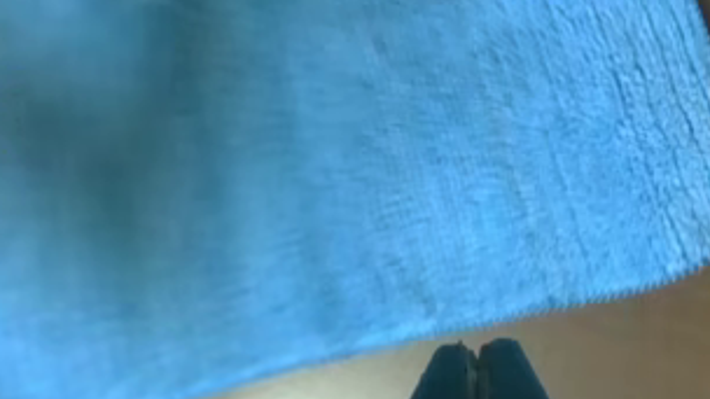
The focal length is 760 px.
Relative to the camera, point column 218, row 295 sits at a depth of eleven inches.
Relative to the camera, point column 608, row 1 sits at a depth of nine inches.
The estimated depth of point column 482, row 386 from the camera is three inches.
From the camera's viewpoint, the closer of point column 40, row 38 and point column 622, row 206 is point column 622, row 206.
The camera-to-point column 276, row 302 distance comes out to eleven inches.
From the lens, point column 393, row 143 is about ten inches away.
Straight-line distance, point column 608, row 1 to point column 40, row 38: nine inches.
